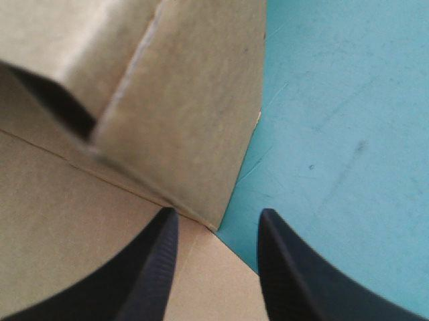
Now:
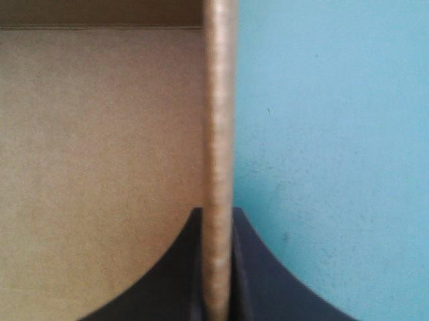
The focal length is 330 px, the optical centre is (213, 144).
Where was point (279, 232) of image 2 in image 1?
[344, 134]
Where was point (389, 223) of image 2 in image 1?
out of view
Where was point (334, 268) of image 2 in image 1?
[411, 206]
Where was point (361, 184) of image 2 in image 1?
out of view
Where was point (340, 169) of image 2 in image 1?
out of view
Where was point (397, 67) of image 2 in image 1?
out of view
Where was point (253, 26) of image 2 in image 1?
out of view
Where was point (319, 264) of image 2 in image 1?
[390, 194]
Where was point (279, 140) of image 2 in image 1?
[384, 16]
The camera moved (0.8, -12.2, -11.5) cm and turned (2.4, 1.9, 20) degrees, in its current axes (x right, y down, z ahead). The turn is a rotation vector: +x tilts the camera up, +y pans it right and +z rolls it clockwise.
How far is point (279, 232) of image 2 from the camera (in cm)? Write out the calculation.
Match in image 1: (344, 134)
Lens distortion: small
Without the rotation = (344, 134) rotated by (-2.4, -1.9, -20) degrees = (323, 106)
Parallax in y = 106 - 232 = -126 px
Pixels from centre = 106 - 144 = -38 px
Depth = (focal length * move down - pixels from centre * move ahead) / parallax = (330 * (-12.2) - (-38) * (-11.5)) / (-126) = (-4026 - 437) / (-126) = -4463 / (-126) = 35.4 cm
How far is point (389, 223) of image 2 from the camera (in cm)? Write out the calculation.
Match in image 1: out of view, so can't triangulate
Depth by eye ~ 34.0 cm
